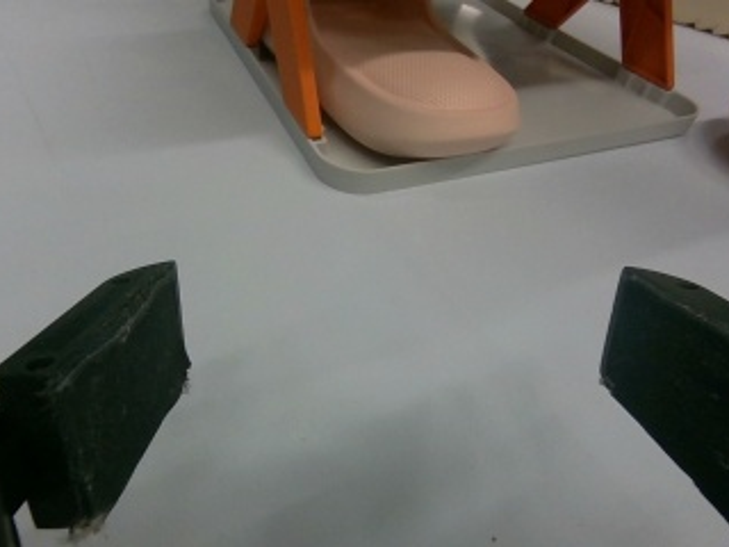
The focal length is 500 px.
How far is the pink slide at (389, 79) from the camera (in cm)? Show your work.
Physical span ≈ 9.0 cm
Edges: (317, 79), (504, 79)
Span in pixels = 504 - 317 = 187 px
Depth = focal length * physical span / span in pixels = 500 * 9.0 / 187 = 24.1 cm
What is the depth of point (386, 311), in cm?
17.6
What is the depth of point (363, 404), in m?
0.150
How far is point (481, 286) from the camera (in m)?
0.190
